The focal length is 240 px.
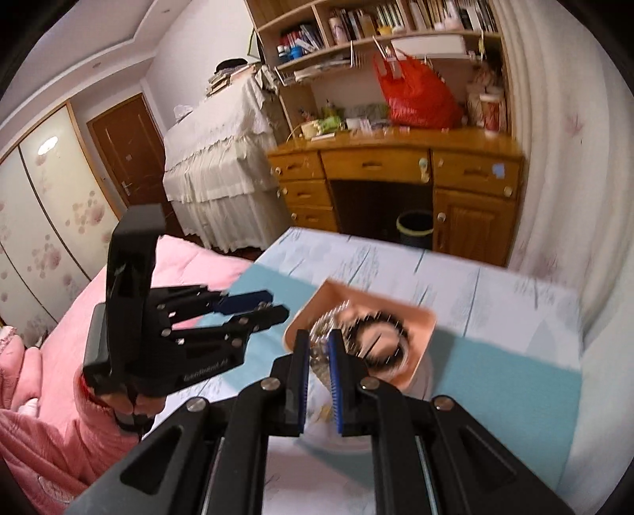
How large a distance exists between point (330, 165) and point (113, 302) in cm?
105.6

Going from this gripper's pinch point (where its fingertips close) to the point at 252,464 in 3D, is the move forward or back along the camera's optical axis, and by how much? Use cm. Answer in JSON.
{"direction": "back", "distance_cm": 8.7}

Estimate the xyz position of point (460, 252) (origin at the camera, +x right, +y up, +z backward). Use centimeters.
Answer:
(60.9, 8.9, -91.1)

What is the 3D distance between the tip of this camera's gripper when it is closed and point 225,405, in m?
0.07

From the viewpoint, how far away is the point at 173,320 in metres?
0.18

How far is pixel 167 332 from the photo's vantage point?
0.14 metres

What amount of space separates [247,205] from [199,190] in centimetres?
53.2

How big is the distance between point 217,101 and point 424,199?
4.814ft

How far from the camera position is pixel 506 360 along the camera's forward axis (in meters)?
0.23

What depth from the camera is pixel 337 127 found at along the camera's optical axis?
3.759 feet

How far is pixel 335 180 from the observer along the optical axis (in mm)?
1122

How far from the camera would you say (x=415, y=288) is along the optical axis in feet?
1.20

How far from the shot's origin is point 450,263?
37.9 centimetres

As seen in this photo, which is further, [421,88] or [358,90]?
[358,90]

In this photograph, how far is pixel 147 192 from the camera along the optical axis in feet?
8.52

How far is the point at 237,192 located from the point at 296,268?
3.534 ft

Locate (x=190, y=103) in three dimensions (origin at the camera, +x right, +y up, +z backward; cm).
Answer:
(-131.1, 173.4, -177.7)

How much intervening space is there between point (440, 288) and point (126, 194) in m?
3.56

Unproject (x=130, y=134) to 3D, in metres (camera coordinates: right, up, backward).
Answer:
(-2.477, 1.833, -2.091)

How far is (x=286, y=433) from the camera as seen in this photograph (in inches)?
2.54

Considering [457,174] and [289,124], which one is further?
[289,124]

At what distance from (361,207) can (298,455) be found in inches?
51.61

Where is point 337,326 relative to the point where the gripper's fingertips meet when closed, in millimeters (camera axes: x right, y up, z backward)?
(26, -39, -210)

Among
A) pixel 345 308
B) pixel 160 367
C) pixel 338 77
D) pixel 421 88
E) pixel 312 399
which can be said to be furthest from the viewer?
pixel 338 77

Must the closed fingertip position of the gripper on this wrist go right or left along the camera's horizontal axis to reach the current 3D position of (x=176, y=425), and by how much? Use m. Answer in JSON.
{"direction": "left", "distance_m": 0.042}

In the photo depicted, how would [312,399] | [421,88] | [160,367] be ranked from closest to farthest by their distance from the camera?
[160,367] < [312,399] < [421,88]

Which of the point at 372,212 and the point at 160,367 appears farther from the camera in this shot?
the point at 372,212
